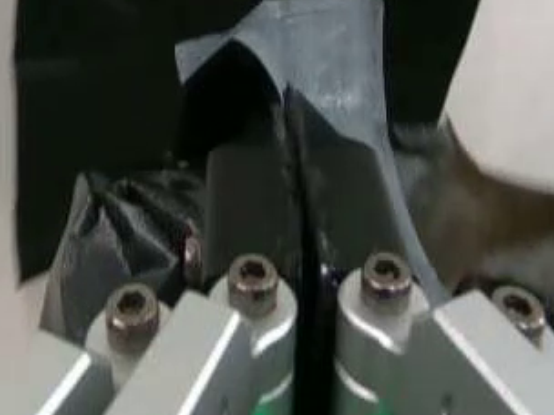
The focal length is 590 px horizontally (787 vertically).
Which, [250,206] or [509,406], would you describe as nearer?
[509,406]

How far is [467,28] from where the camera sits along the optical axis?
411mm

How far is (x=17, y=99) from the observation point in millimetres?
314

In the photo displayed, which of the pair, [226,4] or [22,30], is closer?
[22,30]

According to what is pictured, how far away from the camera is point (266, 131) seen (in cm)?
12.6

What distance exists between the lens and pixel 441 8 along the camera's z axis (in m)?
0.401

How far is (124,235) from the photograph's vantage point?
0.425ft

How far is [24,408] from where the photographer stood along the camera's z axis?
7.2 centimetres

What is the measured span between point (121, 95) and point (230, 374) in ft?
0.956

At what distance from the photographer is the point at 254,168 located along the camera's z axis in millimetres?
116

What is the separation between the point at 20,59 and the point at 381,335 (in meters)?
0.276

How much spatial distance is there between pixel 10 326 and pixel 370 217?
1.326 feet

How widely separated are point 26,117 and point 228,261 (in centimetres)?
26.3

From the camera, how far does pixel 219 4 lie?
1.160 feet

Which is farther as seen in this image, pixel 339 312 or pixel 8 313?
pixel 8 313

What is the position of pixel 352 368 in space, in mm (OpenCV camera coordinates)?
(11, 18, 93)

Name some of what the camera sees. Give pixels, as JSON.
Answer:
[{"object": "garbage bag", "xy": [279, 75]}]

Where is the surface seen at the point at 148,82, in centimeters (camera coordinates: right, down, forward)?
(-7.9, -5.7, 35.5)
